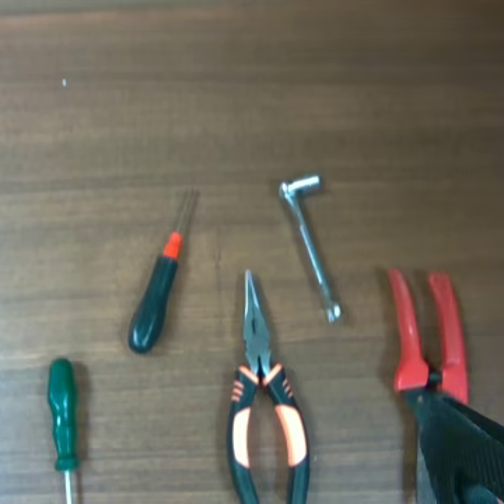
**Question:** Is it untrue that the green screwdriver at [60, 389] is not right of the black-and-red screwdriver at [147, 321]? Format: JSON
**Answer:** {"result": "no"}

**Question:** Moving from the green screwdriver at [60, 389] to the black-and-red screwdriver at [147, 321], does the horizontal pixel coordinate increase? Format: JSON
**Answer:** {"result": "yes"}

